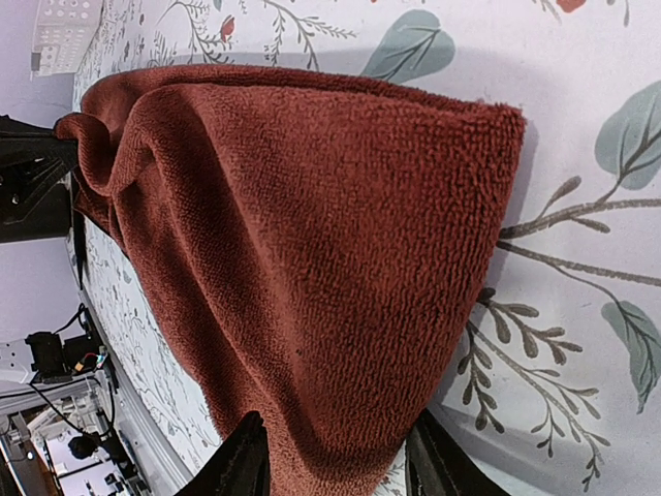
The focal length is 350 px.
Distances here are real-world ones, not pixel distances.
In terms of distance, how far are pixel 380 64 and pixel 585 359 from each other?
0.09 metres

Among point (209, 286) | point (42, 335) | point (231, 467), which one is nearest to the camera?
point (231, 467)

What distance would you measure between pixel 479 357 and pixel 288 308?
5.1 centimetres

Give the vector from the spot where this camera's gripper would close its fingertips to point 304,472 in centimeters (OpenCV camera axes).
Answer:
(-1.0, 2.0, 0.3)

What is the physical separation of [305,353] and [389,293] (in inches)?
1.23

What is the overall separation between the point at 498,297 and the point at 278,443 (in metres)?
0.09

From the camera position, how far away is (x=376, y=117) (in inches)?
2.79

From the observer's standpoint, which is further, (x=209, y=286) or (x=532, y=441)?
(x=209, y=286)

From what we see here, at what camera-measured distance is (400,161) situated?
2.73 inches

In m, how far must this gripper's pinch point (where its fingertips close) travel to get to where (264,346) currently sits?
0.03

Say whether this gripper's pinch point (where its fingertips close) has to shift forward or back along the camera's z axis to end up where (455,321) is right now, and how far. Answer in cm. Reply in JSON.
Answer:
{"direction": "back", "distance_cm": 2.3}

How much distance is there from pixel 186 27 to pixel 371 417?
7.67 inches

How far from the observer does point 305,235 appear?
3.43 inches

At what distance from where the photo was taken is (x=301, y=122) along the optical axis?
8.4 cm

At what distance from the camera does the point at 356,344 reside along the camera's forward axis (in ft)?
0.26

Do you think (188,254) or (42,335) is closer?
(188,254)

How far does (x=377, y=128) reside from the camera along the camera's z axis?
7.1 cm

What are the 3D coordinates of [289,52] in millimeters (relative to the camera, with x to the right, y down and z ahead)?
(-14, -64, 105)

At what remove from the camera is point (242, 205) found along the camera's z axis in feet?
0.33

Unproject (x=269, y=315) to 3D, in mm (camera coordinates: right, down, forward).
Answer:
(-19, 21, 104)

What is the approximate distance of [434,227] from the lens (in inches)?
2.66

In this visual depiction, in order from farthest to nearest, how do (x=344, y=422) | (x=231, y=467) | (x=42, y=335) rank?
(x=42, y=335) → (x=344, y=422) → (x=231, y=467)

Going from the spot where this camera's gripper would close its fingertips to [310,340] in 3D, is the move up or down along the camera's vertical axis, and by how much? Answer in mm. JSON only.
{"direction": "up", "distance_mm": 28}

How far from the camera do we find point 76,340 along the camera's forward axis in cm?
49.2

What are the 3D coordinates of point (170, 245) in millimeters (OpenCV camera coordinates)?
(-76, 0, 153)

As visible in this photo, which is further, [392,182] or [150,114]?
[150,114]
